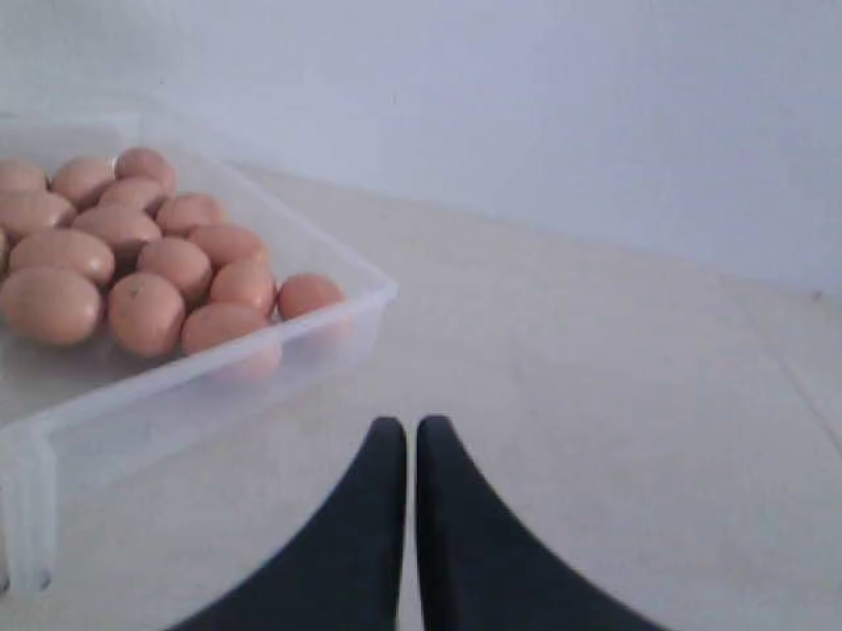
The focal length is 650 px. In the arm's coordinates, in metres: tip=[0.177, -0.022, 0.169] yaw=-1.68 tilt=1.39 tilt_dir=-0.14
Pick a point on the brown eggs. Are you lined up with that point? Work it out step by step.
Brown eggs: pixel (146, 309)
Going straight down, the gripper lands: below the image
Error right in the image ≈ -0.125 m
Error up in the image ≈ 0.225 m
Image right, in the arm's axes = (cos(yaw), sin(yaw)) = (cos(-1.68), sin(-1.68)) = (-0.109, -0.994)
Image up, in the arm's axes = (-sin(yaw), cos(yaw)) = (0.994, -0.109)
Move = error right × image right + error up × image up = -0.125 × (-0.109, -0.994) + 0.225 × (0.994, -0.109) = (0.237, 0.100) m
Target = tip + move = (0.177, -0.022) + (0.237, 0.100) = (0.414, 0.078) m
Length of the move = √(0.237² + 0.100²) = 0.257 m
Lined up (within 0.02 m)? 0.257 ≥ 0.02, so no
